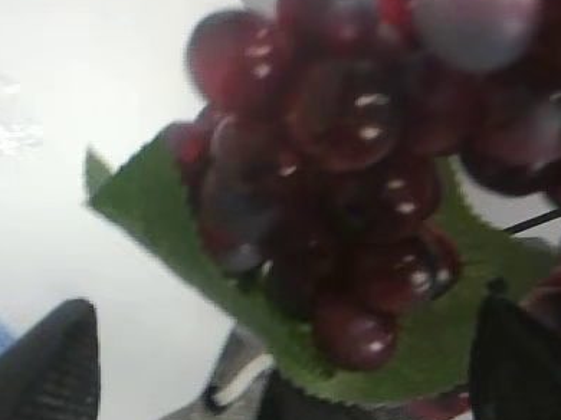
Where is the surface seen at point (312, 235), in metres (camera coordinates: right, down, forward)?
(0.006, 0.004, 0.128)

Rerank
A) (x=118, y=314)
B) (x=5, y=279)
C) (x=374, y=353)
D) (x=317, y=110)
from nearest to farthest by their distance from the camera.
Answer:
(x=317, y=110)
(x=374, y=353)
(x=5, y=279)
(x=118, y=314)

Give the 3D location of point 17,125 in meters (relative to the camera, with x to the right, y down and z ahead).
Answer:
(-0.161, -0.052, 0.433)

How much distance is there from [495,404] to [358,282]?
3.0 cm

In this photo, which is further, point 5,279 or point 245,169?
point 5,279

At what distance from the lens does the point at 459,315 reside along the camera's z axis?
0.141 m

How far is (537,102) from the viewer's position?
0.106 m

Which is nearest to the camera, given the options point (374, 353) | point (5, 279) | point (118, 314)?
point (374, 353)

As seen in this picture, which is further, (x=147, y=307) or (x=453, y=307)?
(x=147, y=307)

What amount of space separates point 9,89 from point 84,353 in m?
0.368

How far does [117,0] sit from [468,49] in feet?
1.640

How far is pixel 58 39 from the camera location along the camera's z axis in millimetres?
487

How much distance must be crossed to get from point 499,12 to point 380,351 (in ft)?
0.206

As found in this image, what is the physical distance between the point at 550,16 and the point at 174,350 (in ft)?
1.303

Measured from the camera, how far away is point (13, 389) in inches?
3.52

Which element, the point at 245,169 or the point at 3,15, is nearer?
the point at 245,169

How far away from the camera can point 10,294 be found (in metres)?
0.388

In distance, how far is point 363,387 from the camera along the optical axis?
13.8cm

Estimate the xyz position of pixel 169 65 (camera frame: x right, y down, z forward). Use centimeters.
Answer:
(-9.1, -11.9, 57.3)

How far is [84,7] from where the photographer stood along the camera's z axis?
1.699 ft

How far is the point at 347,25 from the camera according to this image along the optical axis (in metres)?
0.106

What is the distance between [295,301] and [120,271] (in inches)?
13.34

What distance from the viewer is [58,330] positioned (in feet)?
0.344
